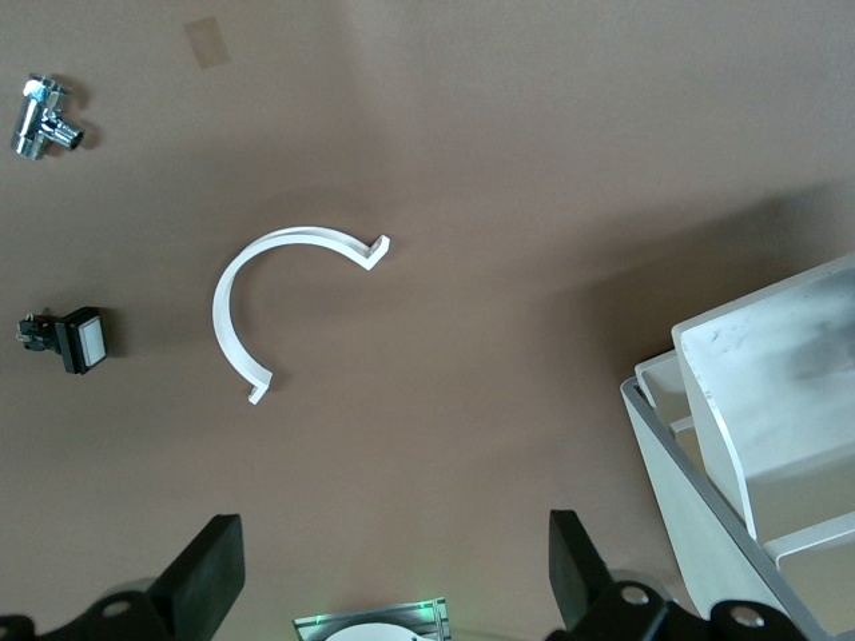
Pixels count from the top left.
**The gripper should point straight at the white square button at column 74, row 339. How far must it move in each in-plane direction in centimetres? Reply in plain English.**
The alignment correction needed for the white square button at column 74, row 339 in the tool frame is 28.8 centimeters left and 2.8 centimeters up.

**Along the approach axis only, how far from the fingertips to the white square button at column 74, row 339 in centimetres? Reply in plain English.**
The forward offset of the white square button at column 74, row 339 from the gripper's fingertips along the approach axis is 26.6 centimeters.

